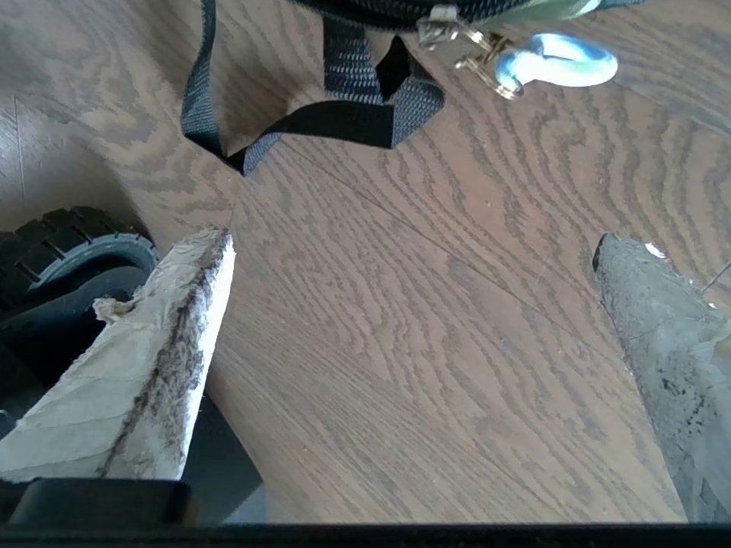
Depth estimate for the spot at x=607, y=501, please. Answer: 32.4 cm or so.
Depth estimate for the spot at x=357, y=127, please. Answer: 29.6 cm or so.
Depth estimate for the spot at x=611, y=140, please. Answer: 24.5 cm or so.
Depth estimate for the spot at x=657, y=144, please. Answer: 23.5 cm or so.
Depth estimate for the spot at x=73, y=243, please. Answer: 40.0 cm or so.
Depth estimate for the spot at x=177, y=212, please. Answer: 45.4 cm or so.
